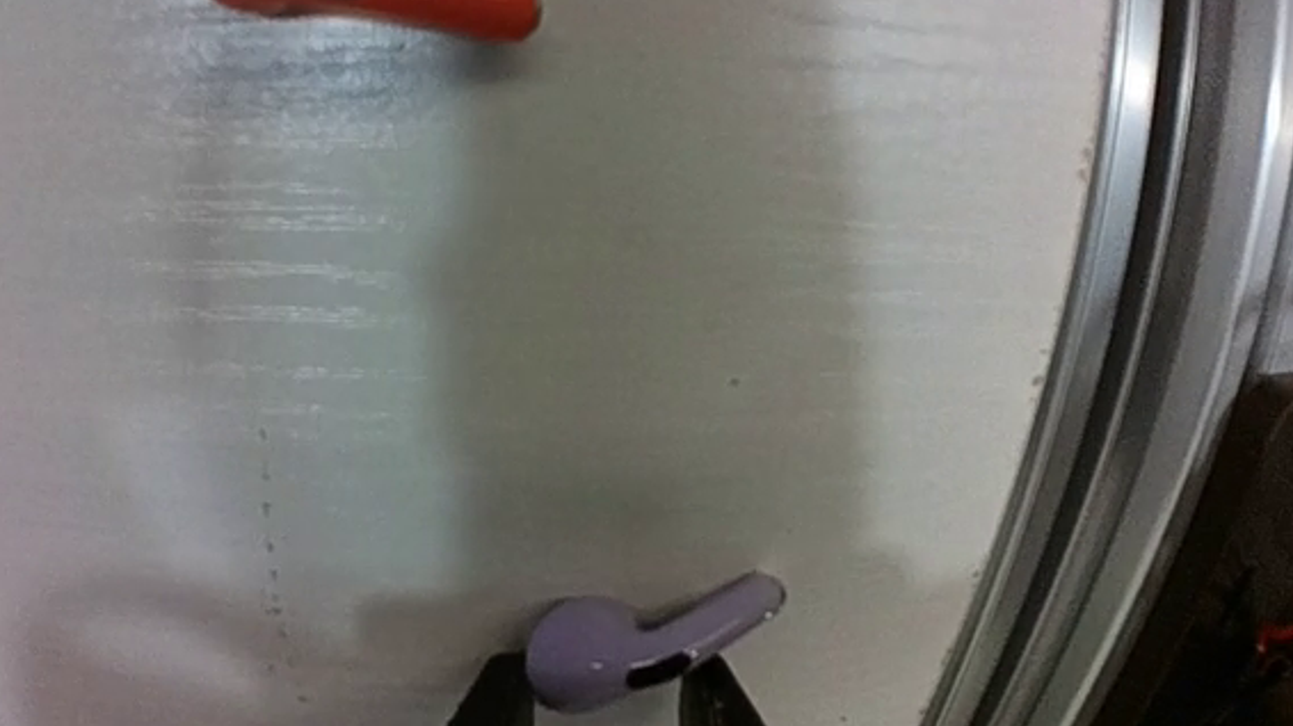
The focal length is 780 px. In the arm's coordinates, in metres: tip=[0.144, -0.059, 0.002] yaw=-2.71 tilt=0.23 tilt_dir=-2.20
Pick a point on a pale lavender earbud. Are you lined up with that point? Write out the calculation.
Pale lavender earbud: pixel (592, 651)
Going straight down, the gripper lands at: (605, 689)
Offset right in the picture ≈ -0.002 m
Offset up in the picture ≈ 0.011 m
Picture right, in the arm's axes = (cos(yaw), sin(yaw)) = (cos(-2.71), sin(-2.71)) = (-0.908, -0.418)
Picture up, in the arm's axes = (-sin(yaw), cos(yaw)) = (0.418, -0.908)
Move = offset right × picture right + offset up × picture up = -0.002 × (-0.908, -0.418) + 0.011 × (0.418, -0.908) = (0.006, -0.009) m
Goal = tip + move = (0.144, -0.059) + (0.006, -0.009) = (0.150, -0.068) m
Distance to move = √(0.006² + (-0.009)²) = 0.011 m
Lined up (within 0.02 m)? 0.011 < 0.02, so yes
